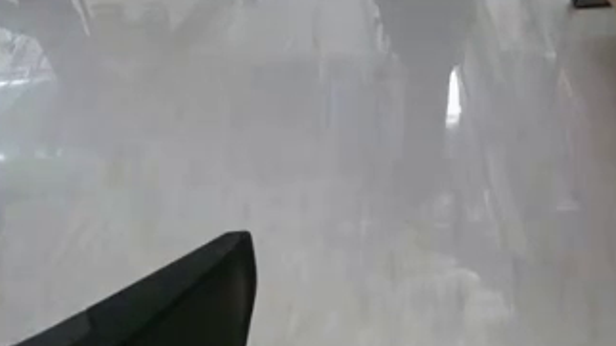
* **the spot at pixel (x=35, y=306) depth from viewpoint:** 31.3 cm
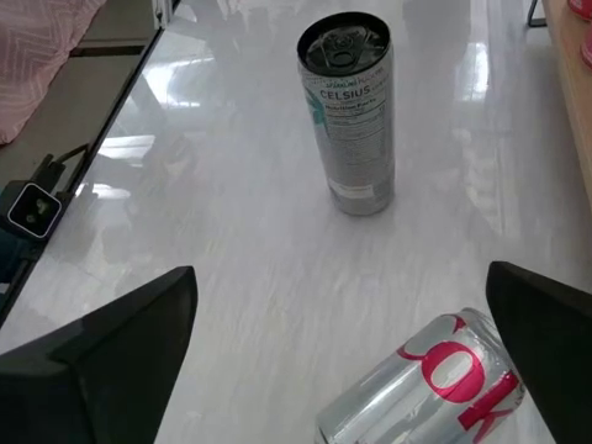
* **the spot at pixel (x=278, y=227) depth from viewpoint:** 36.0 cm
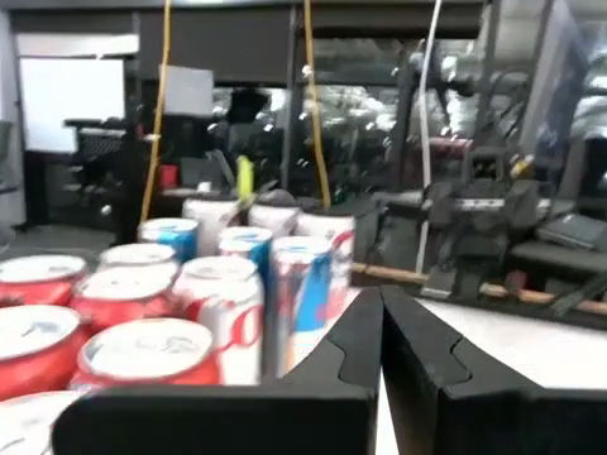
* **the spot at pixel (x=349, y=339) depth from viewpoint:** 7.3 cm
